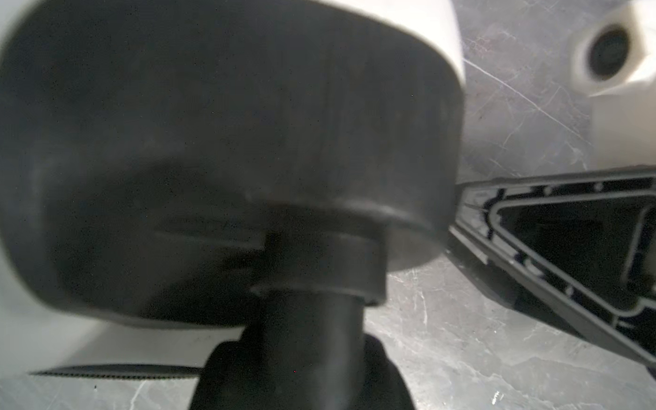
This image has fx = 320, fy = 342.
From the lens, pixel <487, 390> is about 29.1 centimetres away.
Pixel <49, 396> and pixel <534, 94> sit about 53.7 centimetres from each other.
The z-distance from the camera to pixel <482, 45> is 39.4 centimetres.
